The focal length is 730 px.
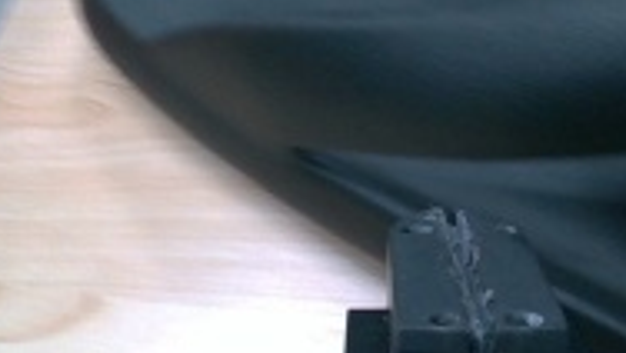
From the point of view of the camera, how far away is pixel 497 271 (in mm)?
87

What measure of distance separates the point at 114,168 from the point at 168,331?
0.06 meters

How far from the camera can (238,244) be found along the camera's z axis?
0.18 meters

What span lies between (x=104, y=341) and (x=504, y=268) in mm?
120

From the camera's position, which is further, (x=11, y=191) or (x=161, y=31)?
(x=11, y=191)

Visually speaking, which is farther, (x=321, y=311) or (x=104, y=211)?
(x=104, y=211)

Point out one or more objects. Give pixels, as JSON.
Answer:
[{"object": "sandal", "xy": [617, 34]}]

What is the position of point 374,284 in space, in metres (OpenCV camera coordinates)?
(0.014, 0.024, 0.161)

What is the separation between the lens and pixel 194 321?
0.566 feet

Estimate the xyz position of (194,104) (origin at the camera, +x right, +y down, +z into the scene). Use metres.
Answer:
(-0.028, -0.017, 0.180)

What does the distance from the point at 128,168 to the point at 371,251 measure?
0.08m

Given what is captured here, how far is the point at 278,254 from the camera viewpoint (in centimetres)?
17.5

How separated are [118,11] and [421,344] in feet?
0.47

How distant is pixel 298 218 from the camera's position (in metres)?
0.18

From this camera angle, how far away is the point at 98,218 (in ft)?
0.66

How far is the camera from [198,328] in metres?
0.17

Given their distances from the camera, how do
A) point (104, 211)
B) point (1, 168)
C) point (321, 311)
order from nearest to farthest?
point (321, 311) → point (104, 211) → point (1, 168)

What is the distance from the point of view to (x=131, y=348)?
17.5cm
